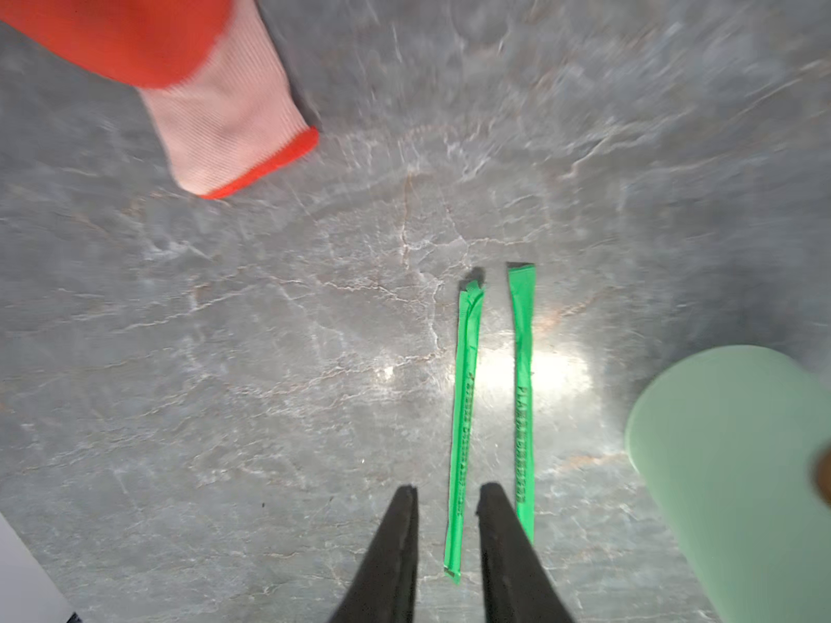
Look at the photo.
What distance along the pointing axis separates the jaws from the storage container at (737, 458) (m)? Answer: About 0.042 m along the axis.
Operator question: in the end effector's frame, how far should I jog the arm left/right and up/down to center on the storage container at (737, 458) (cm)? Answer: Move the gripper 12.5 cm to the right and 3.2 cm down.
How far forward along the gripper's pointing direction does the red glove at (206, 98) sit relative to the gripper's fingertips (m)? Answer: Something like 0.113 m.
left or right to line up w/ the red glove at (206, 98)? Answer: Easy: left.
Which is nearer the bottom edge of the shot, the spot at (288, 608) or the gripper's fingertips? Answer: The spot at (288, 608) is closer to the bottom edge than the gripper's fingertips.
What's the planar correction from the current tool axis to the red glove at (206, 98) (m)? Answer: The in-plane displacement from the gripper axis to the red glove at (206, 98) amounts to 0.102 m to the left and 0.095 m up.
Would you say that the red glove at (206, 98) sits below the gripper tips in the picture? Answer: No.
